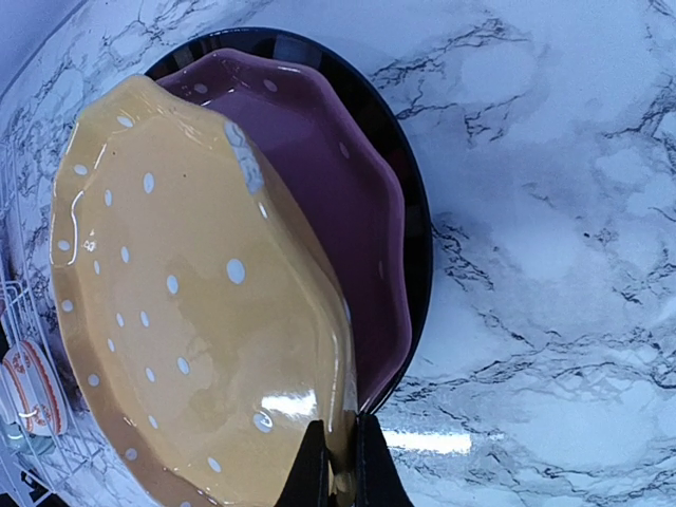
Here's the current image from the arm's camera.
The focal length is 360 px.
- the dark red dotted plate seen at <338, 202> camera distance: 13 cm
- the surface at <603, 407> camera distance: 12 cm
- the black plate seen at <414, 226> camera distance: 12 cm
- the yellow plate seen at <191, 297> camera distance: 12 cm
